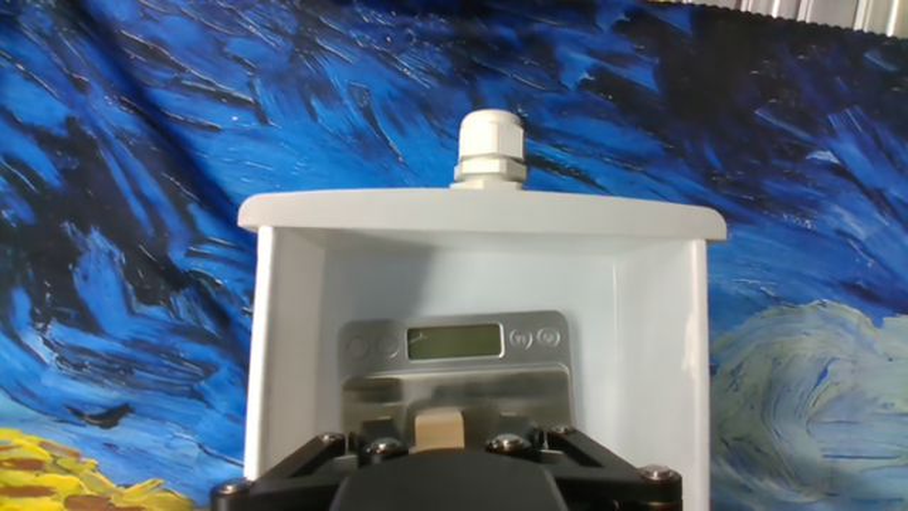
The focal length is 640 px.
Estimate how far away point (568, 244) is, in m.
0.259
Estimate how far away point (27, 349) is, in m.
0.391
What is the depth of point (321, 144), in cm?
40.9
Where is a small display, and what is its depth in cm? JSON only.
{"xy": [471, 339], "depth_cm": 28.7}
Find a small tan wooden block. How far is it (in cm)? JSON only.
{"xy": [440, 420], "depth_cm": 26.8}
